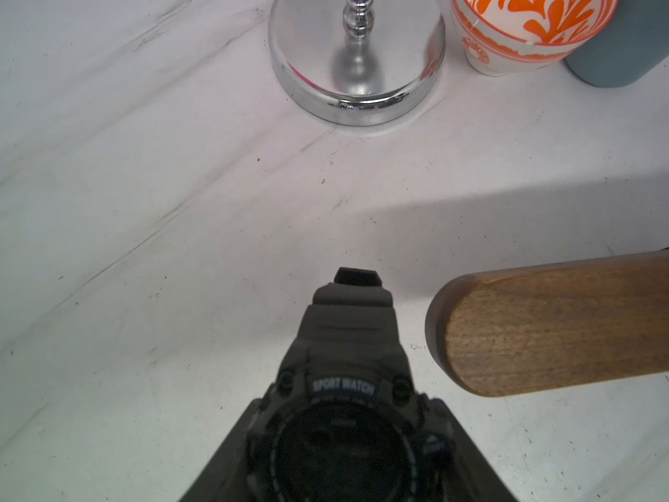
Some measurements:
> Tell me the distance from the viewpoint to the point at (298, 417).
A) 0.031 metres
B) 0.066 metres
B
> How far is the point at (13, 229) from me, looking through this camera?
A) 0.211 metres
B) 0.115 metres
A
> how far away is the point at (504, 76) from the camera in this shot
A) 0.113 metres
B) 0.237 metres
B
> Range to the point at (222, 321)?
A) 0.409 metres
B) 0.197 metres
B
